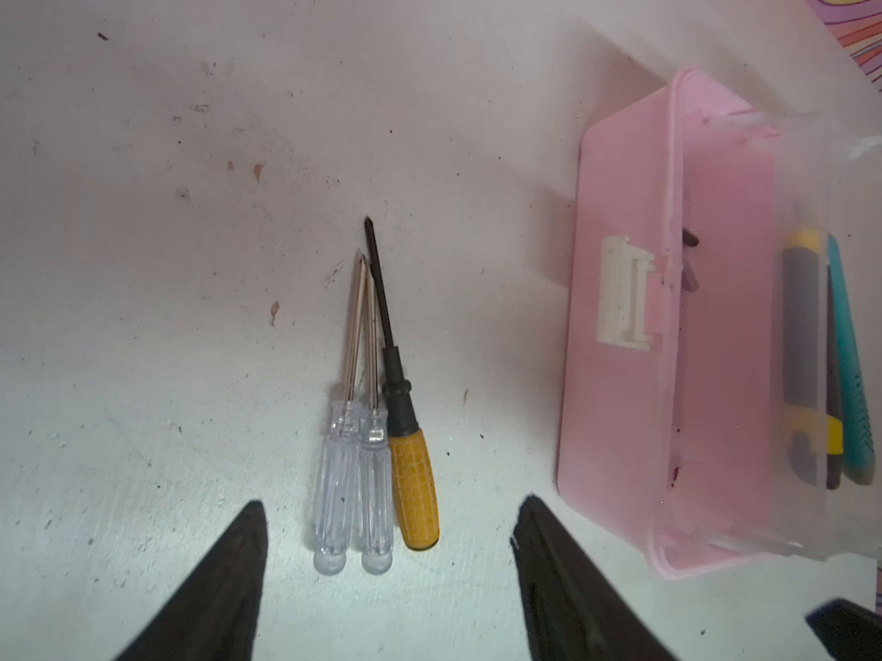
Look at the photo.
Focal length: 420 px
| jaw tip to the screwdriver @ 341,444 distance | 4 inches |
